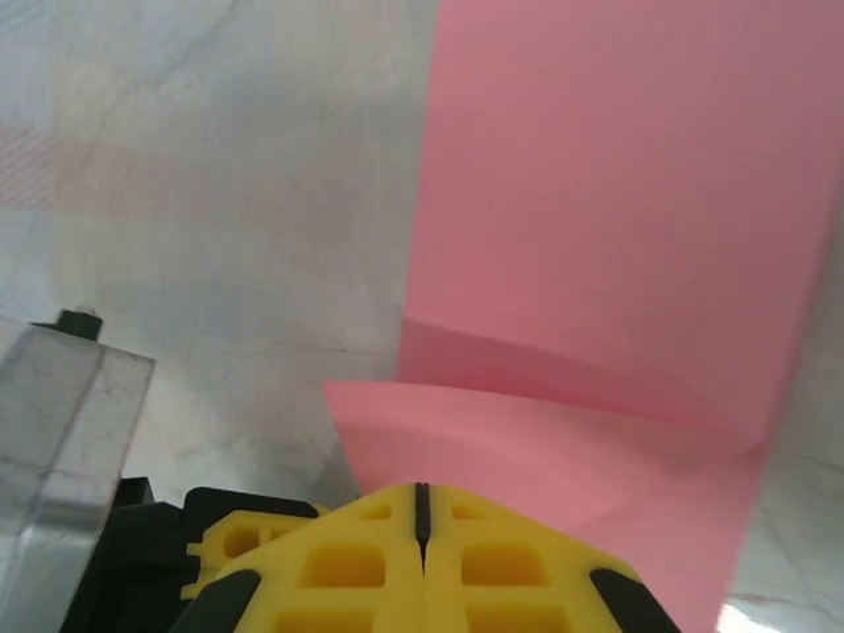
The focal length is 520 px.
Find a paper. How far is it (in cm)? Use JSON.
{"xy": [631, 158], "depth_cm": 11.3}
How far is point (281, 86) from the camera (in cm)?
19.2
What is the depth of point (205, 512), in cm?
14.4
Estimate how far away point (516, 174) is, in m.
0.13
